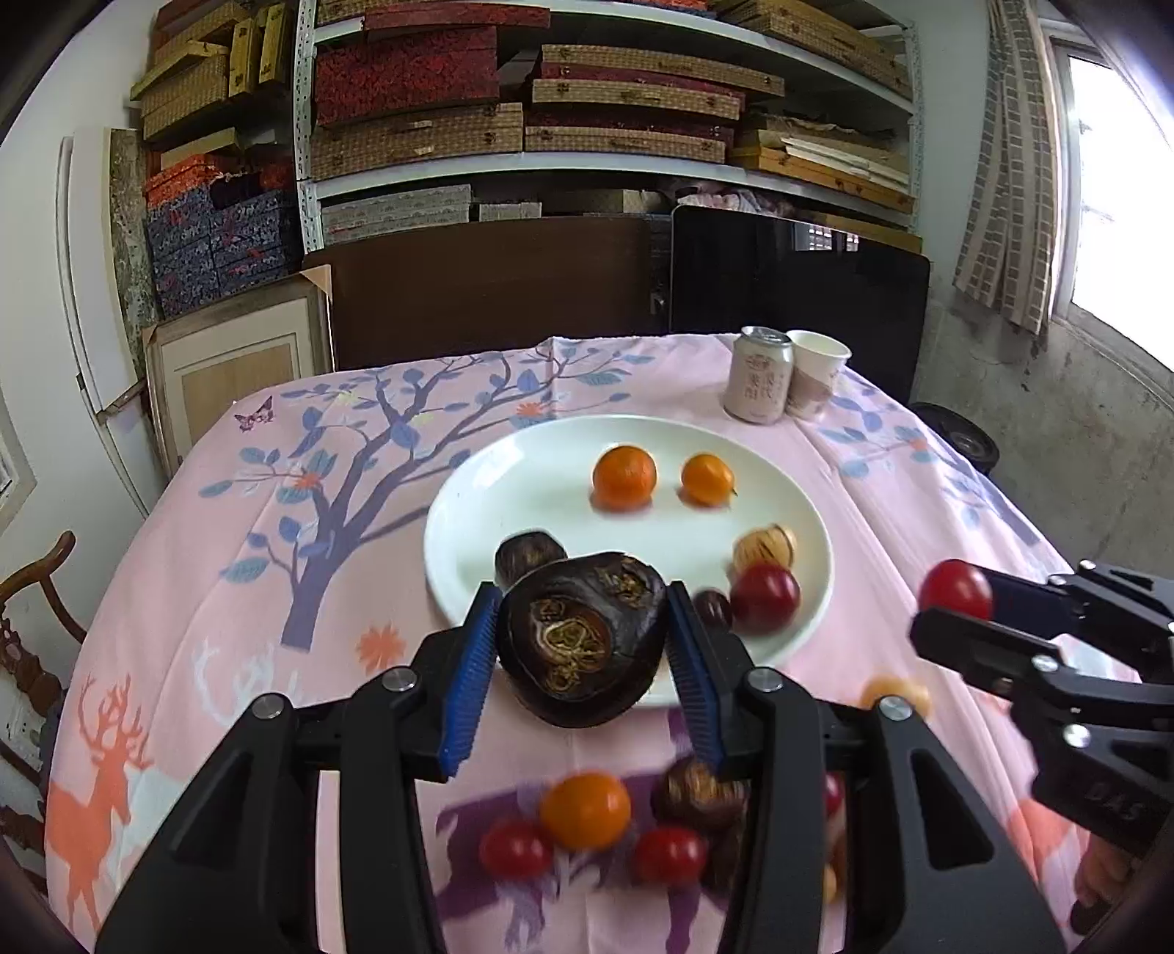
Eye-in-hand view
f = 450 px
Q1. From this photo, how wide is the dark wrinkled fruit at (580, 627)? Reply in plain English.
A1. Best guess: 1.6 in.

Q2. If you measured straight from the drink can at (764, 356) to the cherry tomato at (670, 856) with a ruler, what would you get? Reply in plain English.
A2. Somewhere around 16.2 in.

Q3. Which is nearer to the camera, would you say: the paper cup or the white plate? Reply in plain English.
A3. The white plate, it seems.

